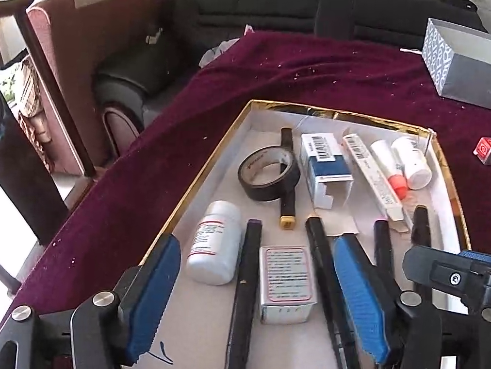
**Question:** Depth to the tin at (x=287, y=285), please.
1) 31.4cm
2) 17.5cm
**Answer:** 2

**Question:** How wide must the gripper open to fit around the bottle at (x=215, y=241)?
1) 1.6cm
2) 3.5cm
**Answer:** 2

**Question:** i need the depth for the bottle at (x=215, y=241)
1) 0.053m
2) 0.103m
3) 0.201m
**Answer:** 3

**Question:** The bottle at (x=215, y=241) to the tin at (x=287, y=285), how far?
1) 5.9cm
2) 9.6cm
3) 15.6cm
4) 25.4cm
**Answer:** 1

